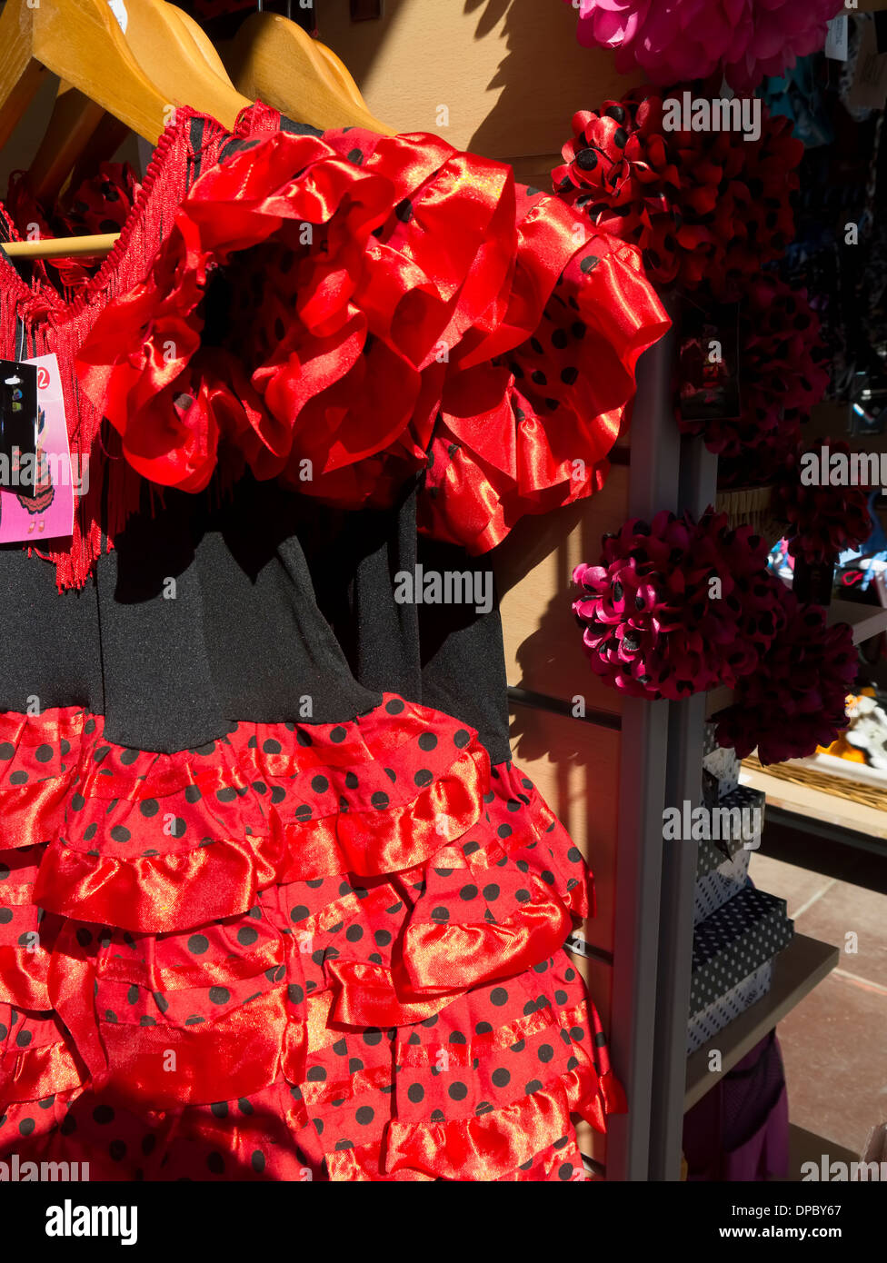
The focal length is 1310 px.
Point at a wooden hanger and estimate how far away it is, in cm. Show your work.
Pixel: (296, 74)
Endpoints: (236, 35), (389, 135)
Span in the image = √((389 - 236)² + (135 - 35)²) = 183 px
True span ≈ 9.8 cm
Distance = focal length × true span / span in the image = 1310 × 9.8 / 183 = 70.2 cm
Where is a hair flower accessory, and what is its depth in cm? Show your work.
Pixel: (683, 191)
Endpoints: (565, 148), (792, 232)
Span in the image = √((792 - 565)² + (232 - 148)²) = 242 px
True span ≈ 12.0 cm
Distance = focal length × true span / span in the image = 1310 × 12.0 / 242 = 65.0 cm
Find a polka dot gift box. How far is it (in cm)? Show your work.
Pixel: (735, 951)
Endpoints: (688, 1049), (769, 894)
Span in the image = √((769 - 688)² + (1049 - 894)²) = 175 px
True span ≈ 12.3 cm
Distance = focal length × true span / span in the image = 1310 × 12.3 / 175 = 92.1 cm
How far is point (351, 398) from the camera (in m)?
0.62
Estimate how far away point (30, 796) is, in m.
0.70
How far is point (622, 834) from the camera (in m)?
0.75
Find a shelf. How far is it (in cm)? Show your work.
Pixel: (762, 1013)
Endpoints: (683, 1108), (826, 944)
Span in the image = √((826 - 683)² + (1108 - 944)²) = 218 px
True span ≈ 16.0 cm
Distance = focal length × true span / span in the image = 1310 × 16.0 / 218 = 96.1 cm
